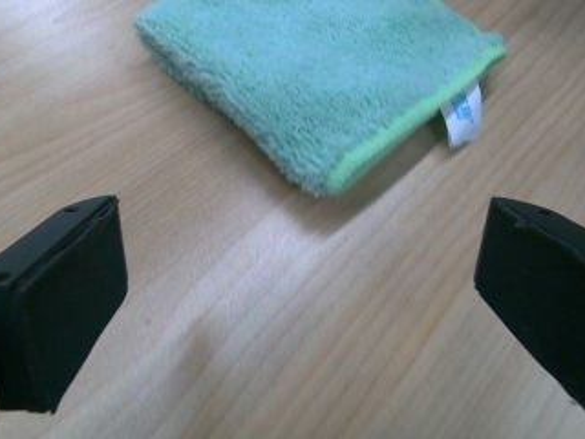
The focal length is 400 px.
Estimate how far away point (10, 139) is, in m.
0.175
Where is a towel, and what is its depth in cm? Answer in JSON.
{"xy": [328, 74], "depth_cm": 16.5}
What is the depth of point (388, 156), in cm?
17.5
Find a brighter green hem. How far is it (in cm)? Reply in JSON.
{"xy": [357, 160], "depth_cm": 14.7}
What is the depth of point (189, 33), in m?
0.177
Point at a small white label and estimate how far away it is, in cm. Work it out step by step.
Position in the image: (463, 110)
Edges: (459, 95), (471, 141)
Span in pixels = √((471 − 459)² + (141 − 95)²) = 48 px
Physical span ≈ 2.1 cm
Depth = focal length × physical span / span in pixels = 400 × 2.1 / 48 = 17.5 cm
